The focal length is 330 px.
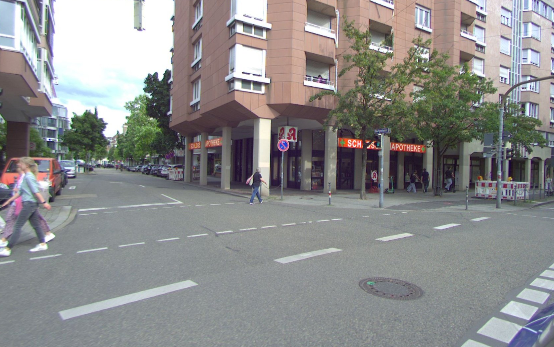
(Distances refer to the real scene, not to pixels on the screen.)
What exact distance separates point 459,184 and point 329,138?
15.1 metres

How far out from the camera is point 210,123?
81.2 ft

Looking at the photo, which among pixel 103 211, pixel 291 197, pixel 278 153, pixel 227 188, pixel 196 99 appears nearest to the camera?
pixel 103 211

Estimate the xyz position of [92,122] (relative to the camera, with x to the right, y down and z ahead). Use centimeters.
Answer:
(-2760, -732, 4846)

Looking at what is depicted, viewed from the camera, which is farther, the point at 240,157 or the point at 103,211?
the point at 240,157

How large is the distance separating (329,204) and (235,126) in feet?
49.0

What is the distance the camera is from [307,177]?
23223 millimetres

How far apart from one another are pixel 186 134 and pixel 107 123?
28.1 metres

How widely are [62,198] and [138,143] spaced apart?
41.6 metres

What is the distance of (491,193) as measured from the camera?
67.3ft

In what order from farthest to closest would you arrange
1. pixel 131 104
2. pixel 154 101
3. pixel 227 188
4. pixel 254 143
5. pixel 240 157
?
pixel 131 104 → pixel 154 101 → pixel 240 157 → pixel 227 188 → pixel 254 143

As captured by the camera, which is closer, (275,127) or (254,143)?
(254,143)

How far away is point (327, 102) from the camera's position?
19.1m

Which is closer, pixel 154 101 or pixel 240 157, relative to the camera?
pixel 240 157

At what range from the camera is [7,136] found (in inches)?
932

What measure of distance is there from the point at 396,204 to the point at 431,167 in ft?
40.4

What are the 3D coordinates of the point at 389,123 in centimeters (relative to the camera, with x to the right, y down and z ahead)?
(577, -244, 1686)

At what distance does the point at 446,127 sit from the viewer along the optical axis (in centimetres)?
1828

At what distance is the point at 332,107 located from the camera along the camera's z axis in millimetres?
19375

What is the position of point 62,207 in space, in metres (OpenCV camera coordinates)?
(-7.25, 1.09, 10.95)

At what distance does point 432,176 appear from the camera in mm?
26019

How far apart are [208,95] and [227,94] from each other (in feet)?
10.8

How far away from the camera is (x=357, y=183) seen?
2565 centimetres
